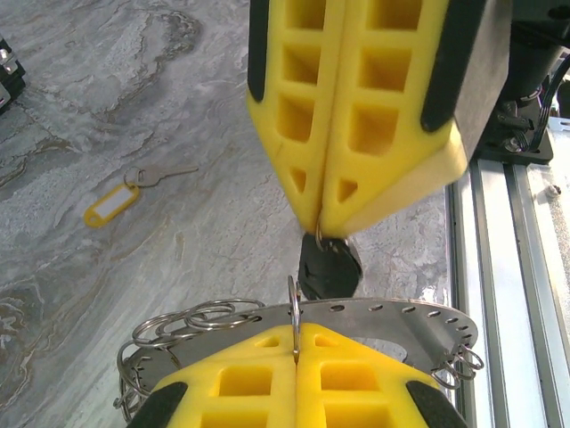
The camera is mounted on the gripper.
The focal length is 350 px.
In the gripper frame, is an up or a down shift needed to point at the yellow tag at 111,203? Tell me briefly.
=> Shift down.
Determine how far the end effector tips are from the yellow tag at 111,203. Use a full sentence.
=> The separation between the fingertips and the yellow tag at 111,203 measures 24.3 cm.
